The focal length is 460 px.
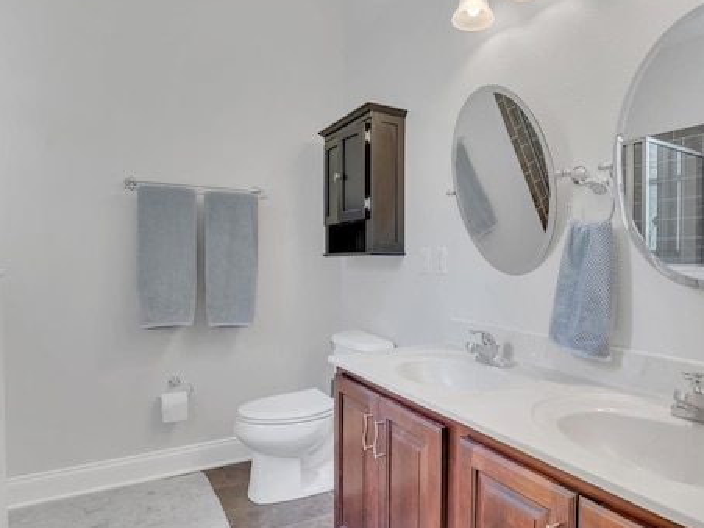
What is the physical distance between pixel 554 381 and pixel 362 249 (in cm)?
139

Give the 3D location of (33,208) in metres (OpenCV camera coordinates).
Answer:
(-1.53, -0.27, 2.40)

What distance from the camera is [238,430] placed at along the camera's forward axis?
225 cm

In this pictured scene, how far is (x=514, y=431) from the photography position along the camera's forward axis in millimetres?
1008

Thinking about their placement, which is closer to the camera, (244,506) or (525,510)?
(525,510)

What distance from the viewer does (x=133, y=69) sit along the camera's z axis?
8.41 feet

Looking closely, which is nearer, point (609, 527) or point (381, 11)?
point (609, 527)

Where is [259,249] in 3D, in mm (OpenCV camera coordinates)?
(-546, -91, 2860)

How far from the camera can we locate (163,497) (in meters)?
2.40

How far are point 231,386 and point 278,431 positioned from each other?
0.72 metres

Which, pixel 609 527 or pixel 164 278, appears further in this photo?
pixel 164 278

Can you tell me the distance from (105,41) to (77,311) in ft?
4.58

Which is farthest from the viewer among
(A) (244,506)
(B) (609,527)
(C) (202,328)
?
(C) (202,328)

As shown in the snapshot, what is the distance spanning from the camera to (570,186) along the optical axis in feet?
4.82

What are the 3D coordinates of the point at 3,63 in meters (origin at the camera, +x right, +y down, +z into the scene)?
(-1.63, -0.95, 2.35)

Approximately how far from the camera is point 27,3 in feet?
7.78

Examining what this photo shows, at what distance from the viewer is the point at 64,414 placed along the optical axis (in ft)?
8.11

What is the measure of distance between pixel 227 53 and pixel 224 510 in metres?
2.45

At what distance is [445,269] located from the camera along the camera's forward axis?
2.05m

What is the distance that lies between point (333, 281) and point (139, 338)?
3.76 feet

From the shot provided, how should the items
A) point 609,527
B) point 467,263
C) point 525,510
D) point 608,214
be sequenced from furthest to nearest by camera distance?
1. point 467,263
2. point 608,214
3. point 525,510
4. point 609,527

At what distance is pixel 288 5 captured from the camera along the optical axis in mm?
2888

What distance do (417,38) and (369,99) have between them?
0.55m
